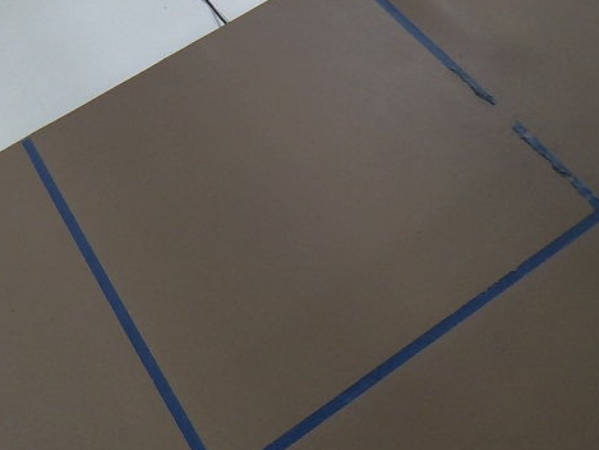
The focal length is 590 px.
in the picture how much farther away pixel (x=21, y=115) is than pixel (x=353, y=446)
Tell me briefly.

Something like 28.1cm.

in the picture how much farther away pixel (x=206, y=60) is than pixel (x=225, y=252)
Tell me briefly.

Something like 9.9cm.

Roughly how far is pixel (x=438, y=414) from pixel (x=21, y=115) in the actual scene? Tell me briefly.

60.4cm or so.

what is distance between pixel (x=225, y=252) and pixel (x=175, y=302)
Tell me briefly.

Somewhere around 6.3cm.

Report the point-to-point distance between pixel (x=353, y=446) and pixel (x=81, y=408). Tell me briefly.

Around 22.5cm.

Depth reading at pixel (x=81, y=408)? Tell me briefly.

48.6cm or so.

